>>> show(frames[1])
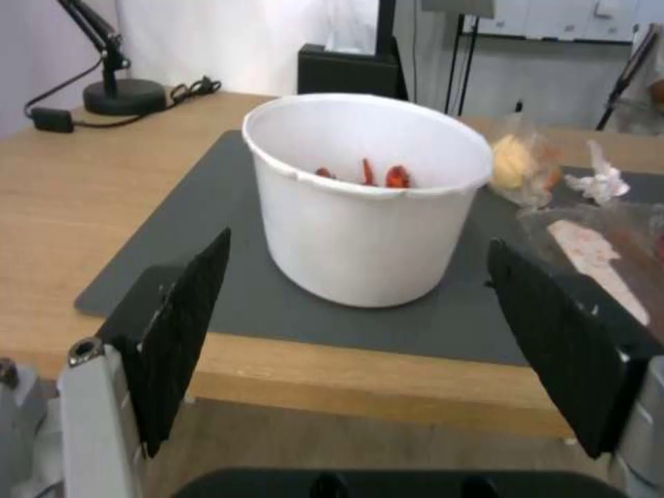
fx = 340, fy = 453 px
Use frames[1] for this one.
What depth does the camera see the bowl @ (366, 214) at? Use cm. Roughly 22.8 centimeters
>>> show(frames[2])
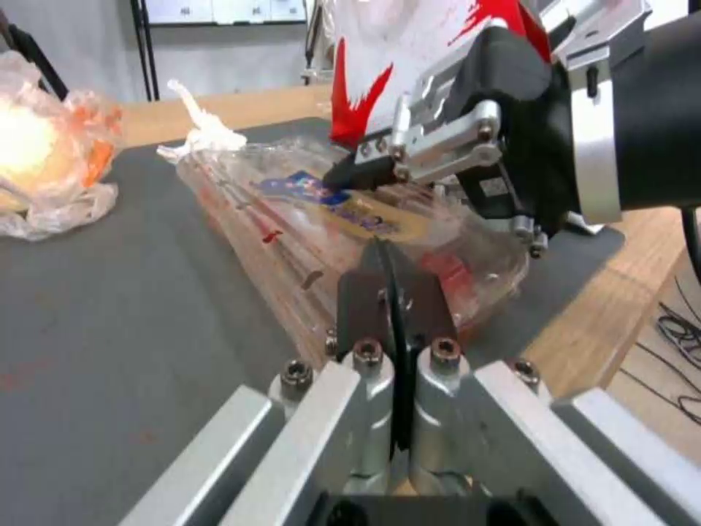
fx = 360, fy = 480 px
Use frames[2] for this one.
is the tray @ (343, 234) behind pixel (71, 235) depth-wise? No
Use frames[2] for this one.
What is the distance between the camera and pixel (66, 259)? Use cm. Roughly 19.9 centimeters
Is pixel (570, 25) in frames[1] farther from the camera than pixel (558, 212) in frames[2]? Yes
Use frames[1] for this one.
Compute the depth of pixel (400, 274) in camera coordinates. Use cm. Roughly 26.2 centimeters
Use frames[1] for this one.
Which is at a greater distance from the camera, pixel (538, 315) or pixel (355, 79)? Pixel (355, 79)
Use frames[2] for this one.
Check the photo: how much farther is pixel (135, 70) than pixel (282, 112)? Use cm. Roughly 193.2 centimeters
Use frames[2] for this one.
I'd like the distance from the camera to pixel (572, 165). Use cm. Roughly 12.0 centimeters
